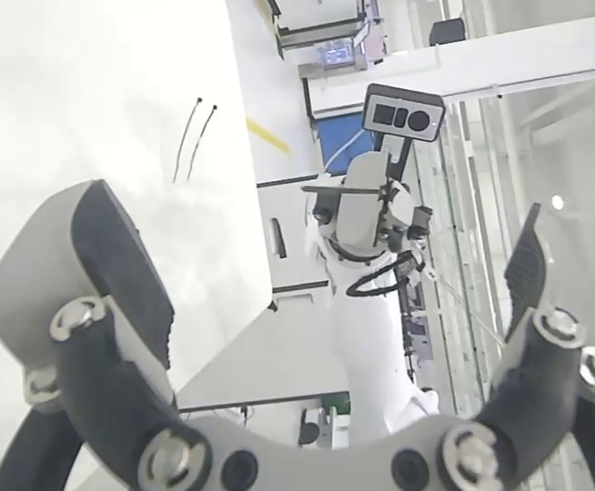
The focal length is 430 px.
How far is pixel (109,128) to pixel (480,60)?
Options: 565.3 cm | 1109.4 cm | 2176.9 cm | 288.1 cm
288.1 cm
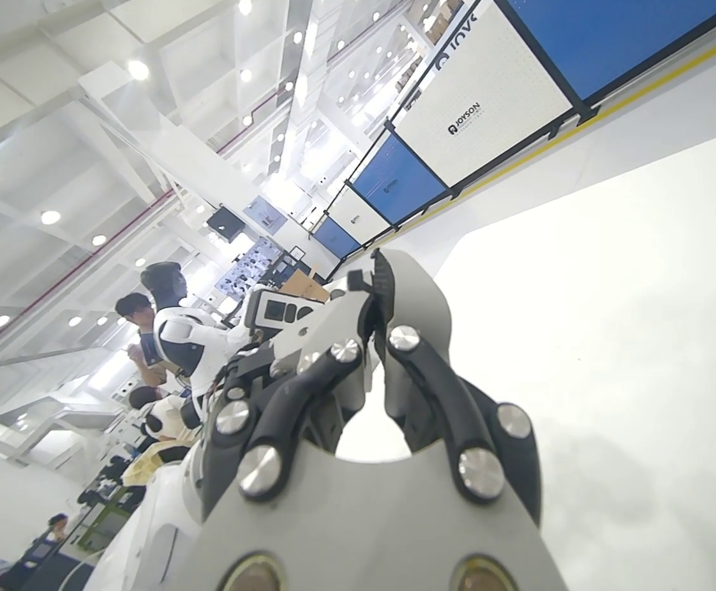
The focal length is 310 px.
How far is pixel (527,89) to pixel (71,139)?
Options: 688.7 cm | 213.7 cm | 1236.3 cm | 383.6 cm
688.7 cm
